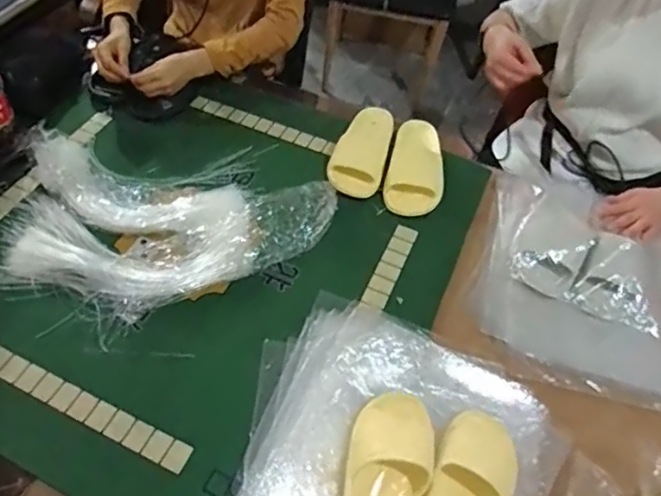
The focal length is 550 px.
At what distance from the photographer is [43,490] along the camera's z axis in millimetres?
648

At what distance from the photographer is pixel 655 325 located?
887 millimetres

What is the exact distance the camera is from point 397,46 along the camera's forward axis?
2116 mm

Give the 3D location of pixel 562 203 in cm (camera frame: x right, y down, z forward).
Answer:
(40.9, -7.6, 103.8)

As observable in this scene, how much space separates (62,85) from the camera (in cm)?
112.6

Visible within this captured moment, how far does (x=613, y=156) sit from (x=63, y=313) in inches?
41.20

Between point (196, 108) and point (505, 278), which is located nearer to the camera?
point (505, 278)

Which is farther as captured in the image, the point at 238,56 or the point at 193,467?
the point at 238,56

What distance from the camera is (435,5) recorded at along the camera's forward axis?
202.0 centimetres

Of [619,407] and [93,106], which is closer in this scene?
[619,407]

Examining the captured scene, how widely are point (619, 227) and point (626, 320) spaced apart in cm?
18.6

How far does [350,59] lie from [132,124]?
1281mm

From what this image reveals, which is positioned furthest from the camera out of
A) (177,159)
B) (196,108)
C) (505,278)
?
(196,108)

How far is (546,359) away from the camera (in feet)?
2.743

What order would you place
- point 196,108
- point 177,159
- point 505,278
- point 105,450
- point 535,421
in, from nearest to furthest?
point 105,450 < point 535,421 < point 505,278 < point 177,159 < point 196,108

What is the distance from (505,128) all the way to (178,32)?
787mm

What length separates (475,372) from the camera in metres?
0.812

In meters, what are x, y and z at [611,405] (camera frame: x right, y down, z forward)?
(0.385, 0.221, 0.792)

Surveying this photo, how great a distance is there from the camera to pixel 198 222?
897 mm

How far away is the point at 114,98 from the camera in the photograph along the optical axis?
106.0 cm

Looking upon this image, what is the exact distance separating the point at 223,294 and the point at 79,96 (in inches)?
21.99

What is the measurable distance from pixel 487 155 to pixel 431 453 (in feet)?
2.848

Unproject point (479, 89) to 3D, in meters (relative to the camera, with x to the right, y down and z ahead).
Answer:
(0.547, -0.589, 2.176)
